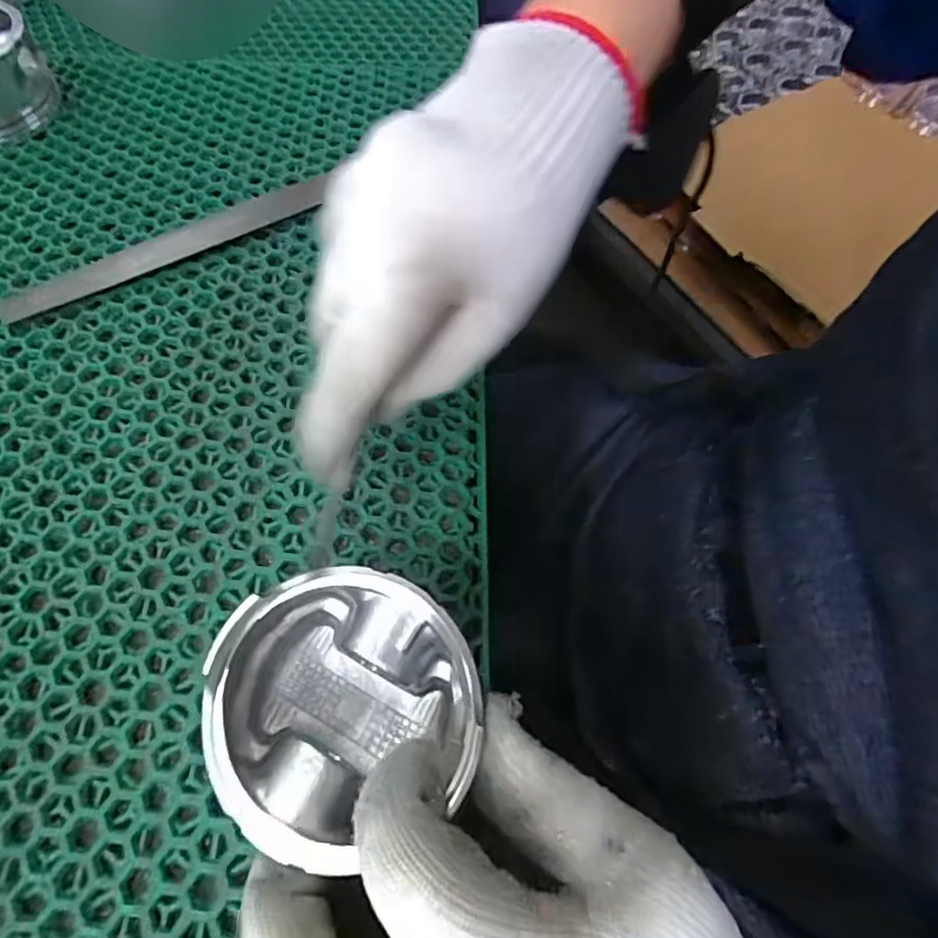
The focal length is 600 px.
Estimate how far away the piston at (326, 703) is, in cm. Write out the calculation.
Edges: (341, 565), (341, 877)
Actual size ≈ 9.6 cm
Size in the image = 877 - 565 = 312 px
Depth = focal length × actual size / size in the image = 600 × 9.6 / 312 = 18.5 cm
